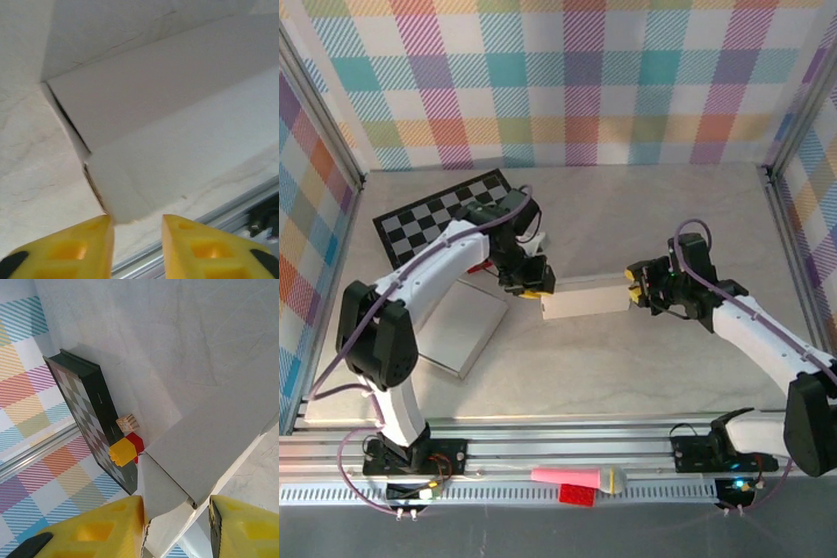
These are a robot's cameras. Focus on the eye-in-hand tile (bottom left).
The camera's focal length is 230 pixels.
To be level with the box @ (234, 430), the gripper must still advance 0.8 inches.
To be in line with the box @ (234, 430), the fingertips should slide 1.0 inches right.
For the arm to point straight at the box @ (234, 430), its up/down shift in the gripper's own frame is 0.9 inches up.
